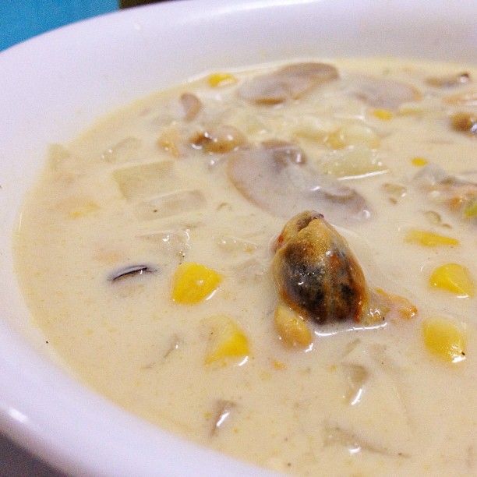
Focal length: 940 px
Query: Determine the length of the diced potato at column 351, row 163.
Result: Around 15 mm.
Query: how long the yellow corn kernel at column 429, row 238 is?
Result: Around 11 mm.
Query: What's the physical length of the sliced mushroom at column 291, row 184?
Result: Around 35 mm.
Query: How wide is the mussel at column 326, row 276 from the gripper's point of view?
Result: Around 16 mm.
